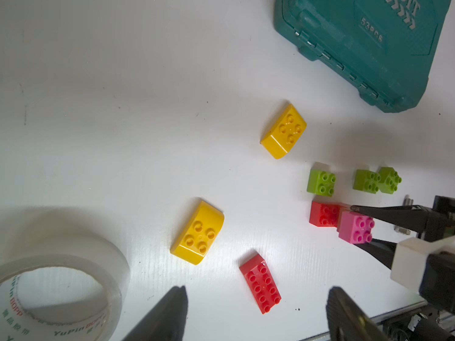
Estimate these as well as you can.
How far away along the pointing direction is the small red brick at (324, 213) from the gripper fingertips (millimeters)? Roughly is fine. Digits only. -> 175
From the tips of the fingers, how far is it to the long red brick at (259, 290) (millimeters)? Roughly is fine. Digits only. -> 176
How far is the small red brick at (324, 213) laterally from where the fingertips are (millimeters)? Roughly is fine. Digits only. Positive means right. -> 94
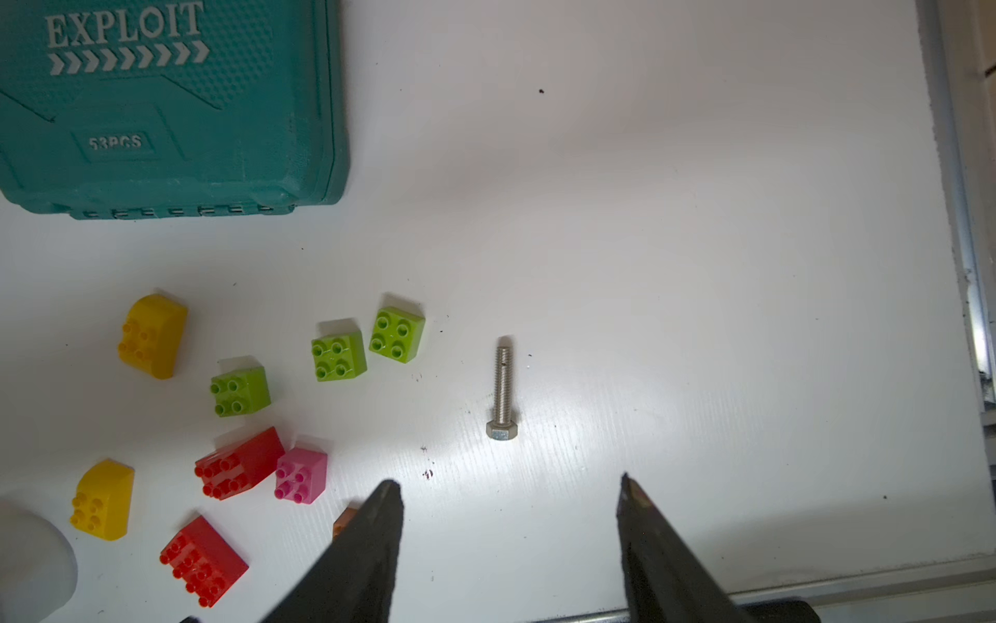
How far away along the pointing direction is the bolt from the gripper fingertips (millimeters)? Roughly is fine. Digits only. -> 152
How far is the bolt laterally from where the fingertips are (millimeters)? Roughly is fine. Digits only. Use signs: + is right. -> -5
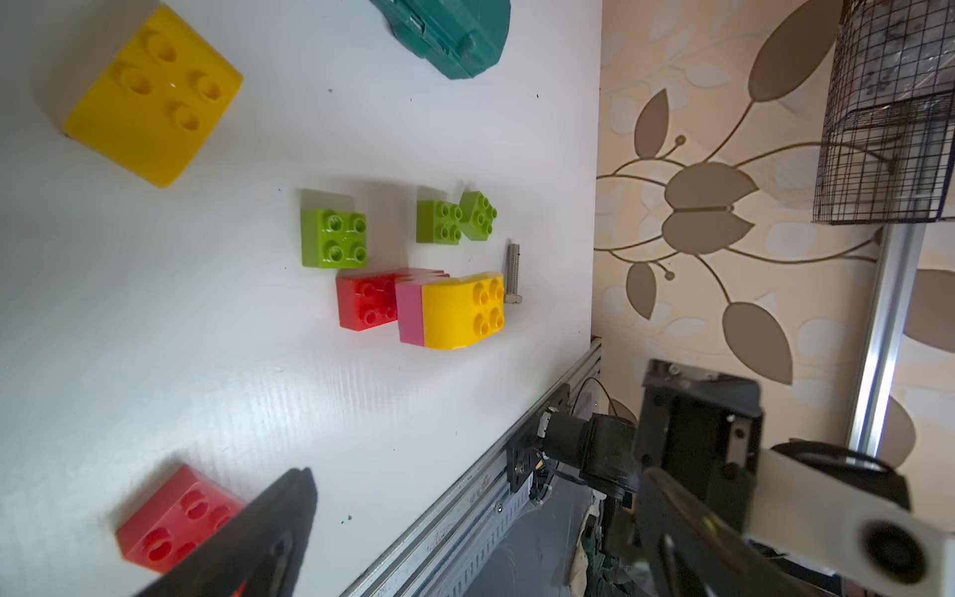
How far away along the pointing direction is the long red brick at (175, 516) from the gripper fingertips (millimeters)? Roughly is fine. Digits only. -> 27
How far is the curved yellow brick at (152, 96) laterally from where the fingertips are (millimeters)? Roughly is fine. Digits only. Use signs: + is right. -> -124
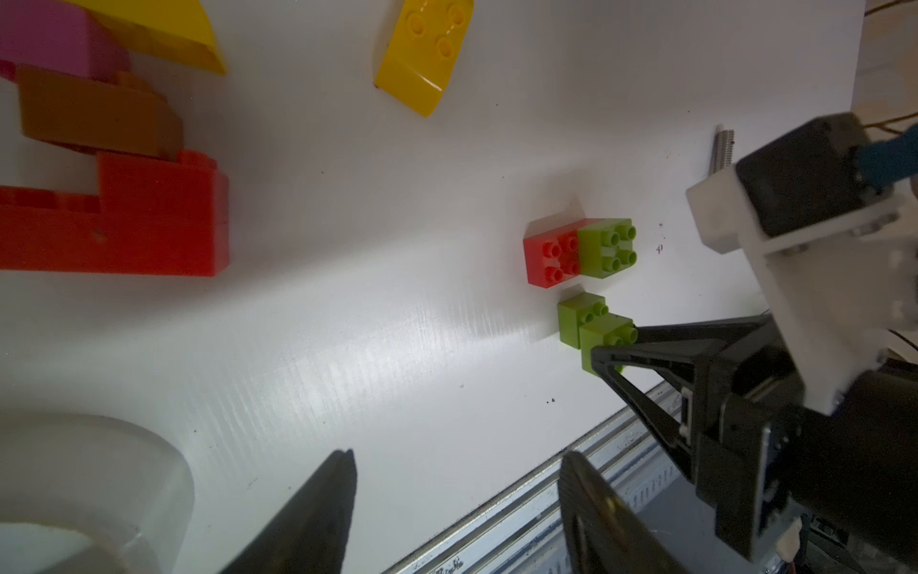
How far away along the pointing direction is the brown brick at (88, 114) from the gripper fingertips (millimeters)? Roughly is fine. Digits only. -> 52
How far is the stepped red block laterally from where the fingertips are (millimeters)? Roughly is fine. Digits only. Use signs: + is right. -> -111
